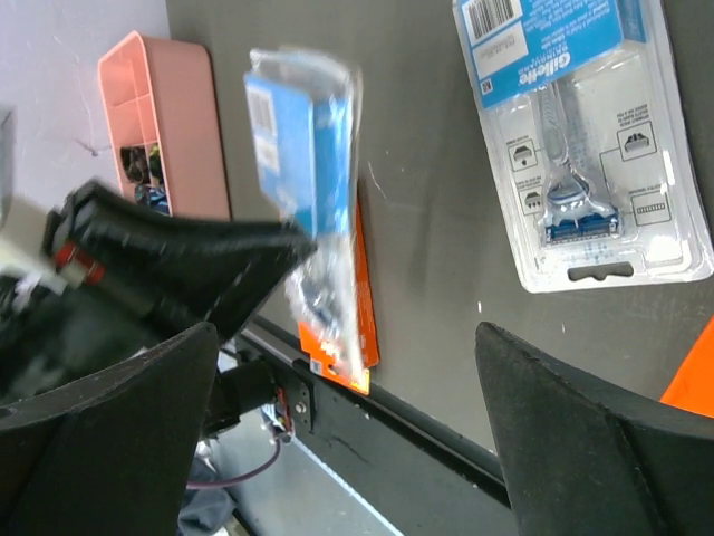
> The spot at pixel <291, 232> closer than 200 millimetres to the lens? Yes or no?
No
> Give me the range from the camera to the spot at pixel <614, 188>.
Approximately 232 millimetres.
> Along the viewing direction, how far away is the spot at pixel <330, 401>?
Approximately 510 millimetres.
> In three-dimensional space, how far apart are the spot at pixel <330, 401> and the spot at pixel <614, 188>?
About 379 millimetres apart.
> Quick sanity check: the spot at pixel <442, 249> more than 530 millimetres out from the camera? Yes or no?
No
